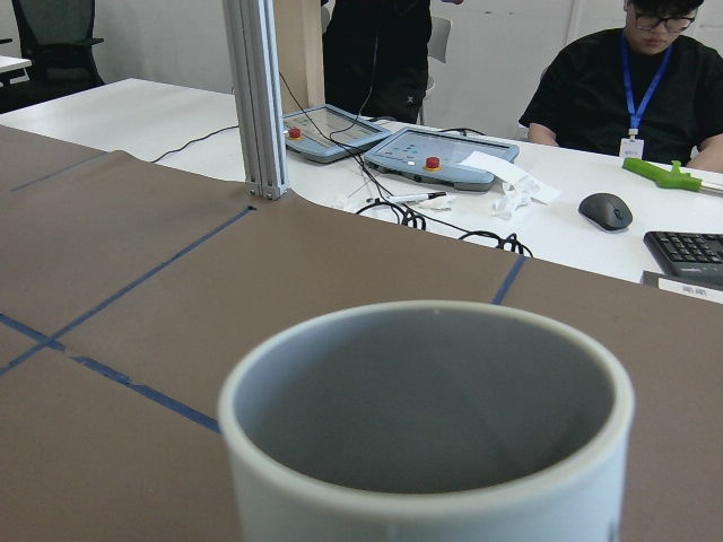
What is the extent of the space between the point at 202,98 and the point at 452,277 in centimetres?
129.7

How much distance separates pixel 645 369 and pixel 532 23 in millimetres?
2136

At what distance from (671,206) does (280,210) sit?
74.8 cm

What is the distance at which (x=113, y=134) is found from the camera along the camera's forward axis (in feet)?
4.51

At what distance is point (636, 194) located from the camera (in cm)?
104.3

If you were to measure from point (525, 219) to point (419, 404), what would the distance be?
88.6cm

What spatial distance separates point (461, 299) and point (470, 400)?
478 millimetres

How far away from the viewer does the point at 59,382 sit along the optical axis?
19.76 inches

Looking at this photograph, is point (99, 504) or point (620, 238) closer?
point (99, 504)

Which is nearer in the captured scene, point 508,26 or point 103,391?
point 103,391

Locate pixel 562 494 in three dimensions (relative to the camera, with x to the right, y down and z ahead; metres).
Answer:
(0.032, 0.036, 0.083)

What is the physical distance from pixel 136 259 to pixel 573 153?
0.99 metres

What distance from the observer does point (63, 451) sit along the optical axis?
436mm

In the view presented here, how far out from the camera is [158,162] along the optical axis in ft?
4.01

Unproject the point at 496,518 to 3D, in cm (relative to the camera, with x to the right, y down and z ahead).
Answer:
(2.0, 3.7, 7.6)

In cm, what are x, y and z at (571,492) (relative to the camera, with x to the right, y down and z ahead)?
(3.3, 3.6, 8.4)

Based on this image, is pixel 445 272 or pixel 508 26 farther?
pixel 508 26

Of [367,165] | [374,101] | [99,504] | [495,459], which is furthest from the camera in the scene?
[374,101]

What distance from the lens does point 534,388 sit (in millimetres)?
125

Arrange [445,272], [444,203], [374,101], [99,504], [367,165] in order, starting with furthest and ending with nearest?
[374,101] → [367,165] → [444,203] → [445,272] → [99,504]

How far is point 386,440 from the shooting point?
0.14 metres

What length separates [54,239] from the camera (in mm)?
732

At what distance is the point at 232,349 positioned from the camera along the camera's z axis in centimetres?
53.8
